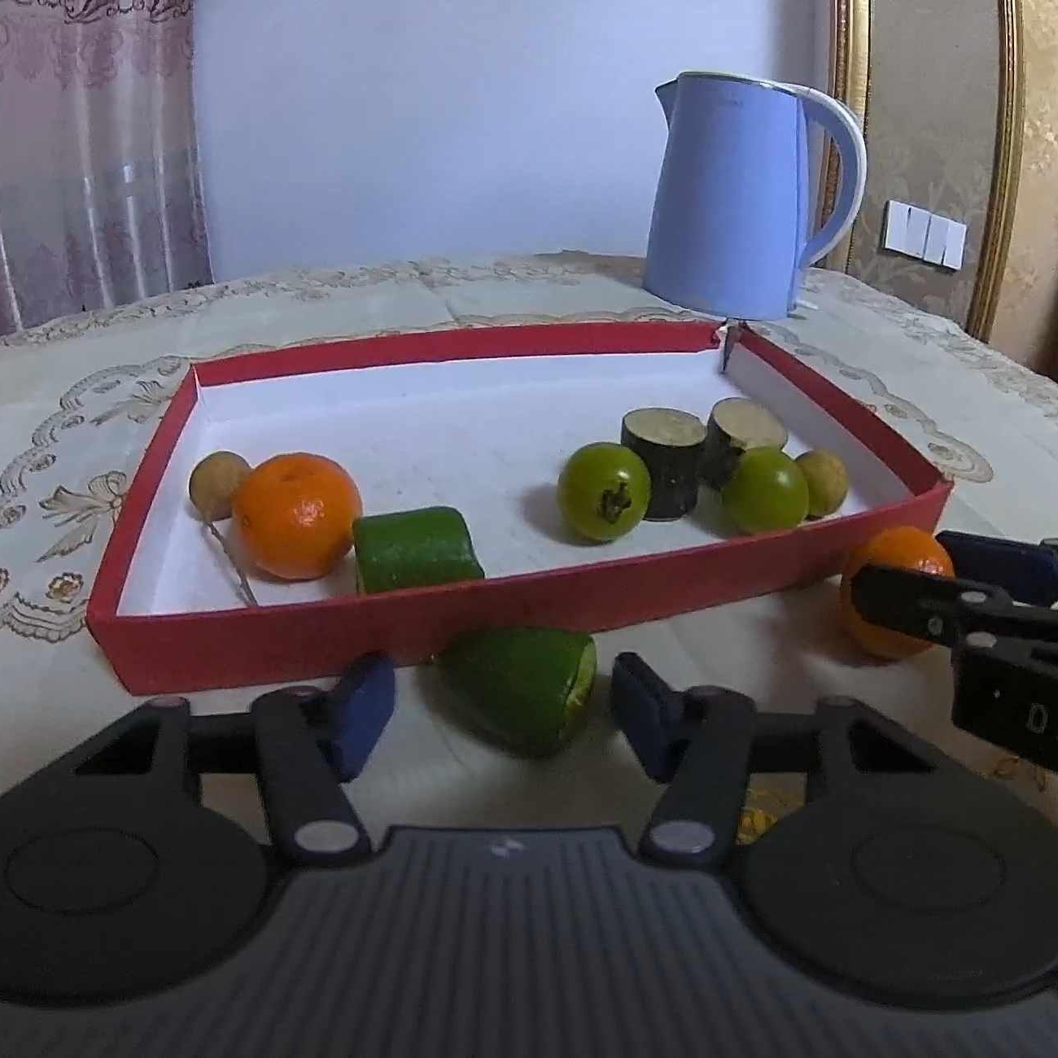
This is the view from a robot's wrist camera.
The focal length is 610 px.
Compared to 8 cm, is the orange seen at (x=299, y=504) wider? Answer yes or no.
no

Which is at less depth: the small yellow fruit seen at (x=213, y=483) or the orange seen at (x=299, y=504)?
the orange

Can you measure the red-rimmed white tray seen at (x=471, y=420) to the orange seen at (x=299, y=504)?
12.9 cm

